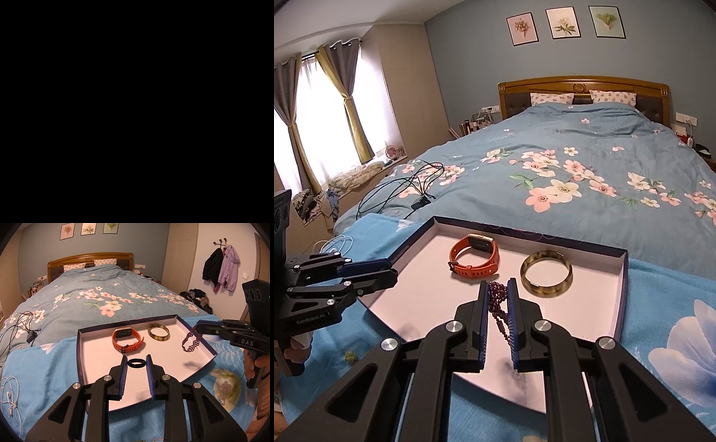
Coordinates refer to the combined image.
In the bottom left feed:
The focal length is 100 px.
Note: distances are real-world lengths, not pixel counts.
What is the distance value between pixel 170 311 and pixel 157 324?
13.20 inches

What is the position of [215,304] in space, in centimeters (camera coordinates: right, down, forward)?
(128.0, -43.5, 127.9)

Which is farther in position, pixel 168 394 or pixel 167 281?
pixel 167 281

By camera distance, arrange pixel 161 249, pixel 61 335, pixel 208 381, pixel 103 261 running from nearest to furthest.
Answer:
1. pixel 208 381
2. pixel 61 335
3. pixel 103 261
4. pixel 161 249

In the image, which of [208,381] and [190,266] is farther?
[190,266]

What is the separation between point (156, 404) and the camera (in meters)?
0.141

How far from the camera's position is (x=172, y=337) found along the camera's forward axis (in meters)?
0.280

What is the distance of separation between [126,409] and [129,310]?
439 millimetres

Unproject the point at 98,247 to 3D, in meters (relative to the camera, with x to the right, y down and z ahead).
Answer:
(-0.743, -1.661, 1.430)

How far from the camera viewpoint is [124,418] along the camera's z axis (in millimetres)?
117

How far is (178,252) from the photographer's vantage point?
160.5cm

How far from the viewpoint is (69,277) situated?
115.4 centimetres

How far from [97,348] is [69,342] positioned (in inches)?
3.24

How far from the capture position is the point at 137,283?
1.102 m

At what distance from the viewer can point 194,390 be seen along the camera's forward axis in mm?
59

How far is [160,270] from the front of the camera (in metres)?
2.272

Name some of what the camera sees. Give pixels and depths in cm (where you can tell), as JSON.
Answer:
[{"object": "purple beaded bracelet", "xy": [191, 341]}, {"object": "orange watch", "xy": [126, 339], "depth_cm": 25.2}, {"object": "shallow blue-rimmed tray", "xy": [79, 357], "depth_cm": 17.0}, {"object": "mottled bangle", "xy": [158, 333]}, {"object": "black ring", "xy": [136, 363]}]

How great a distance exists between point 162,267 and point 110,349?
271.3 cm
